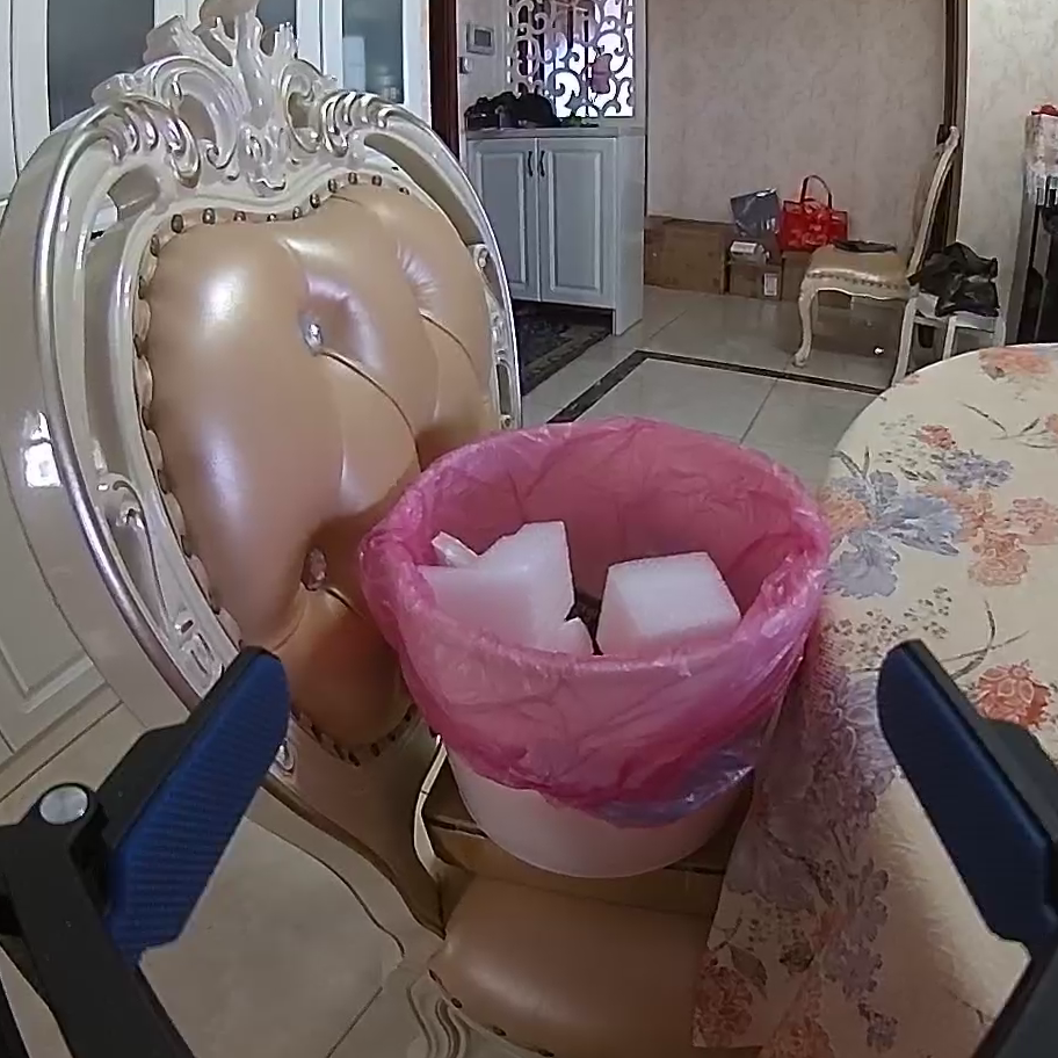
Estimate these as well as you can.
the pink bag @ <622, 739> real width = 0.22 m
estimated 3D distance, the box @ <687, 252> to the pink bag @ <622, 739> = 4.09 m
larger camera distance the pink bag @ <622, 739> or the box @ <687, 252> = the box
